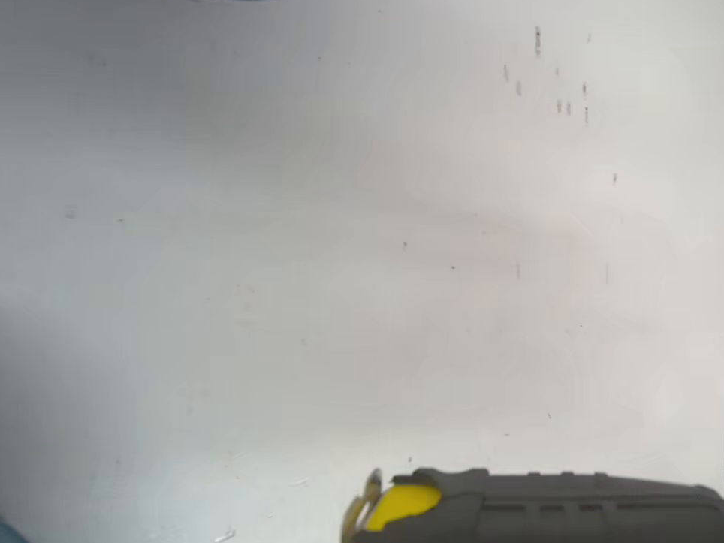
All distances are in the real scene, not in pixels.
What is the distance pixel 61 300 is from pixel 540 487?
0.23 m

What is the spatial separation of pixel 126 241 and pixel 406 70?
0.594 feet

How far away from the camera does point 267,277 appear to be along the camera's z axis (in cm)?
29.0

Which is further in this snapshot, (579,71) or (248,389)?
(579,71)

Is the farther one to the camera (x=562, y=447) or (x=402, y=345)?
(x=562, y=447)

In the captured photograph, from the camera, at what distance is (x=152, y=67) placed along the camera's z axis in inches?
10.87

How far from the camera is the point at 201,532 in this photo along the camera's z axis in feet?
0.88

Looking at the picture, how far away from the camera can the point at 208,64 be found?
0.942ft

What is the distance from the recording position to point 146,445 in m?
0.26

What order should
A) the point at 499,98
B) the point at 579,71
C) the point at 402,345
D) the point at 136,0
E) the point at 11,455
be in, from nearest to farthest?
the point at 11,455, the point at 136,0, the point at 402,345, the point at 499,98, the point at 579,71

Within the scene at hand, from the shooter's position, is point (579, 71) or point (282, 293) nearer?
point (282, 293)

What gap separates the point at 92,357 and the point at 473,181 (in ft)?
0.75

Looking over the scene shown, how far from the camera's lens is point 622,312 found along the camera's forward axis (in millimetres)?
427

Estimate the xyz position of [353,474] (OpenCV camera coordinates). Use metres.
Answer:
(-0.004, 0.112, 0.303)

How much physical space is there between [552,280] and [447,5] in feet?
0.65

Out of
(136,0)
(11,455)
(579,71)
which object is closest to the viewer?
(11,455)

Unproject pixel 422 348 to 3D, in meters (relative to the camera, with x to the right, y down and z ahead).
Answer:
(0.040, 0.048, 0.328)

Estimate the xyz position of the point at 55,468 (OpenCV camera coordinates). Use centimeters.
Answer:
(-11.8, 7.7, 24.9)

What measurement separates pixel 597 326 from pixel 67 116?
36.4 cm

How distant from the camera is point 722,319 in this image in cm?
53.1

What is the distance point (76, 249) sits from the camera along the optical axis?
259mm

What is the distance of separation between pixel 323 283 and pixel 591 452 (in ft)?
0.90

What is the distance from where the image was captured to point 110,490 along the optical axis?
25.5 cm
